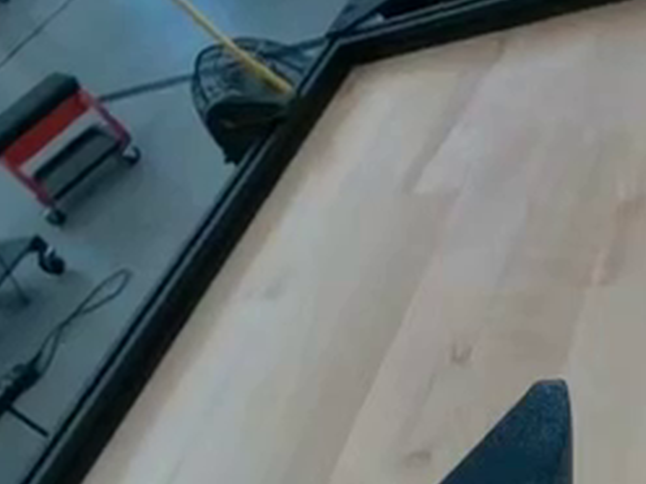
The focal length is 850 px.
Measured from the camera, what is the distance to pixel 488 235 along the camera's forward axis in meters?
0.402

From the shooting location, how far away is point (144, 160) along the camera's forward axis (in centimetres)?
331.3

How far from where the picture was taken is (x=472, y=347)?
356 mm

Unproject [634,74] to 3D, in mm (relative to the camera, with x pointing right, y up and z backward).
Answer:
(164, 90, -426)

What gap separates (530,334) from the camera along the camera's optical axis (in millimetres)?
341

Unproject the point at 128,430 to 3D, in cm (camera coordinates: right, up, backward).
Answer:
(-9.6, -9.7, -46.8)

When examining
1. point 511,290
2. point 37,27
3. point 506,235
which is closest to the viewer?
point 511,290

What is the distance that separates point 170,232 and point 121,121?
3.826 ft

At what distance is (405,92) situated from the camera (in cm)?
56.1

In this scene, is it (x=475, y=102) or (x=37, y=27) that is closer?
(x=475, y=102)

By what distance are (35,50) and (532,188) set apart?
501.9 cm

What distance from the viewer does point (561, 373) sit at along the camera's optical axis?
31.6 centimetres

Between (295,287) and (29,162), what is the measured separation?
9.661 ft

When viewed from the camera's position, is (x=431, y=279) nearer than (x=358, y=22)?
Yes

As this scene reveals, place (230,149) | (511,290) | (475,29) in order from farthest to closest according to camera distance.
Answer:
(230,149) > (475,29) > (511,290)

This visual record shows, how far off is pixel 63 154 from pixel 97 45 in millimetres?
1578

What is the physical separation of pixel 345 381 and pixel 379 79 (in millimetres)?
271

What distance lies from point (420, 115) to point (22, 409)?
7.220 feet

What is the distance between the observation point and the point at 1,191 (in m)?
3.653

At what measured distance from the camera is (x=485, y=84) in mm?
506

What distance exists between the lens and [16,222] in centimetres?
336.2

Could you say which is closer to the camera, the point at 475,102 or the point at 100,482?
the point at 100,482

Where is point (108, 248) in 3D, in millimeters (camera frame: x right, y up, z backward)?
(-652, -23, -2919)
